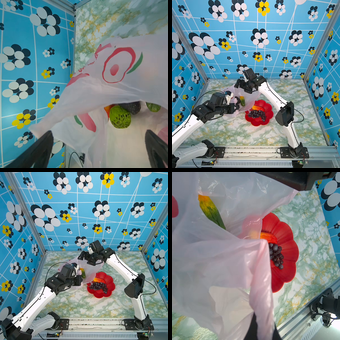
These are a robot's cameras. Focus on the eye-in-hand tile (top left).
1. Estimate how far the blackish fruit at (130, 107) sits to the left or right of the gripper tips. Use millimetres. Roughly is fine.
98 millimetres right
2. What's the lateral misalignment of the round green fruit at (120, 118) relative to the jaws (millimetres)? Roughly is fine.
70 millimetres right
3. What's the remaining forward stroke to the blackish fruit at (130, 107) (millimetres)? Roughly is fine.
roughly 153 millimetres
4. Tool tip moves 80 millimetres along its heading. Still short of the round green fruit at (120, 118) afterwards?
yes
